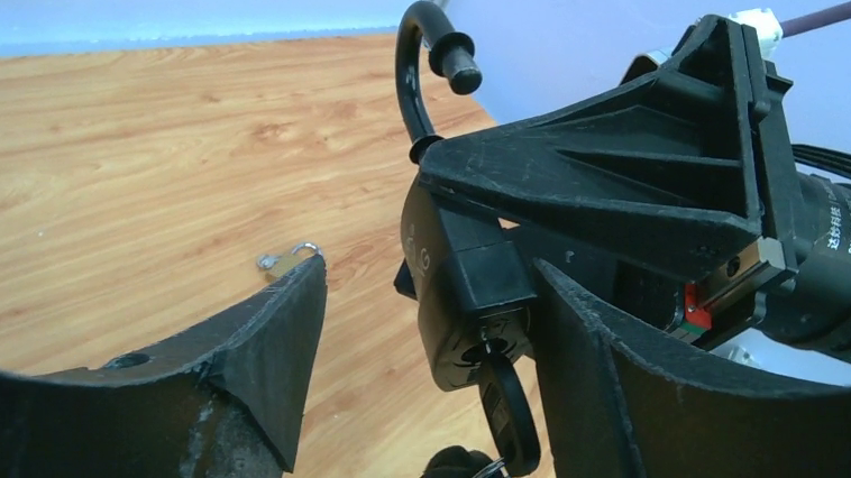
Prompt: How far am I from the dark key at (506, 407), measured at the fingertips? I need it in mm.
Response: It's 49 mm.

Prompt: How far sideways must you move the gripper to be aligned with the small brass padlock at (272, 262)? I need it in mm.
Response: Estimate: 143 mm left.

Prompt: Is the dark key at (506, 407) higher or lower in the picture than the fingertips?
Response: The dark key at (506, 407) is lower in the picture.

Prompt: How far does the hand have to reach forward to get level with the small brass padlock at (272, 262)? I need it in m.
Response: Close to 0.161 m.

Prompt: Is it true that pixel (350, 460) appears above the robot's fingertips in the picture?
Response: No.

